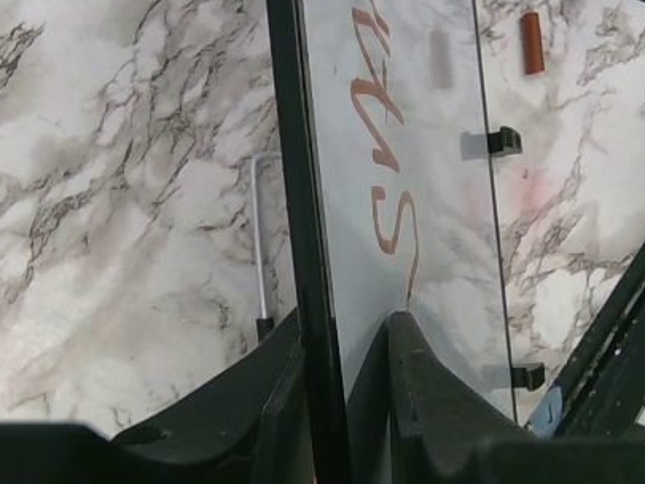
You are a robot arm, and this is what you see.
Between the point at 604,96 and the point at 164,153, the nearer to the camera turns out to be the point at 164,153.
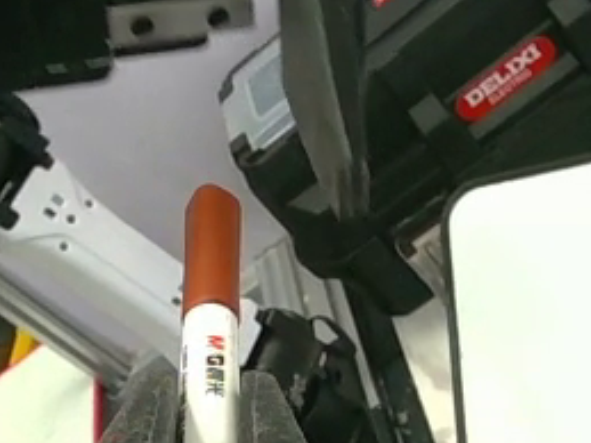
Between the point at 509,160 and the point at 85,154, the nearer to the camera turns out to be the point at 509,160.
